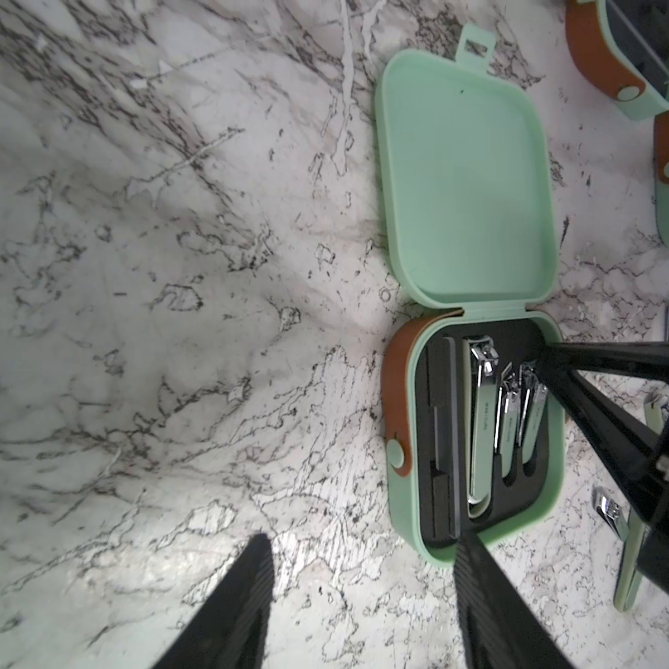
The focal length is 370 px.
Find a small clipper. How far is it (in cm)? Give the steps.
Location: (481, 400)
Opposite edges: (480, 338), (483, 511)
Apparent size = sqrt((483 - 480)^2 + (511 - 338)^2) = 173 px
Actual size ≈ 8.0 cm
Distance from the camera = focal length * actual size / apparent size = 370 * 8.0 / 173 = 17.1 cm
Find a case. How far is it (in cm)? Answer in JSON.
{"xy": [463, 137], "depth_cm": 18.2}
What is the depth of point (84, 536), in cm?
11.6
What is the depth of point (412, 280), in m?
0.164
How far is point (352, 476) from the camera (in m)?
0.162
